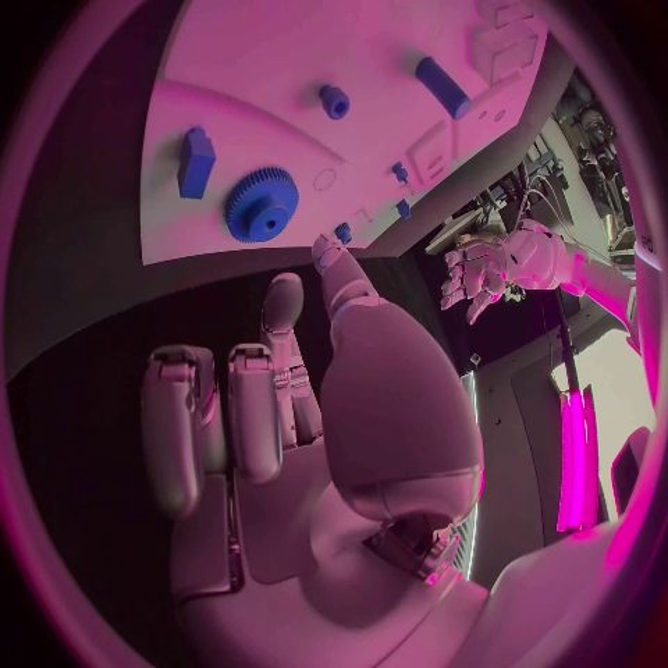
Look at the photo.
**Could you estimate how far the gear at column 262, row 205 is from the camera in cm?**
11.7

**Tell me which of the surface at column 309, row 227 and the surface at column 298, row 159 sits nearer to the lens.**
surface at column 298, row 159

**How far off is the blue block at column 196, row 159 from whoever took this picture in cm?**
5.6

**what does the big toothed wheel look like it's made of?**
blue plastic, by the look of it

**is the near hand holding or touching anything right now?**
not gripping anything; a fingertip may be touching a small blue part

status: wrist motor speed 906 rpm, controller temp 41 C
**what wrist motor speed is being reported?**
906 rpm

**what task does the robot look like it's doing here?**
It seems to be handling or sorting loose blue parts on a pale work surface.

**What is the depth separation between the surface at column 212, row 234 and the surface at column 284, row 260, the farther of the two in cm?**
13.7

